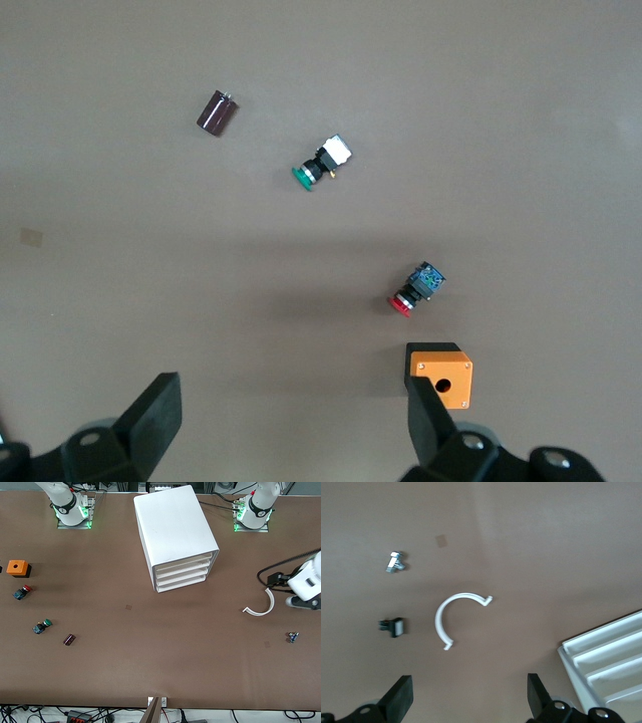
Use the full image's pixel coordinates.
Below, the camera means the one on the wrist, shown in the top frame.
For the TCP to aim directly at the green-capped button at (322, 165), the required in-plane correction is 1.3 centimeters right and 12.0 centimeters up.
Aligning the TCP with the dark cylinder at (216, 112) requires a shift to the left.
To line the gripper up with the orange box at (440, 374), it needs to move 17.4 centimeters right.
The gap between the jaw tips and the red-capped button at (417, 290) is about 40.9 centimeters.
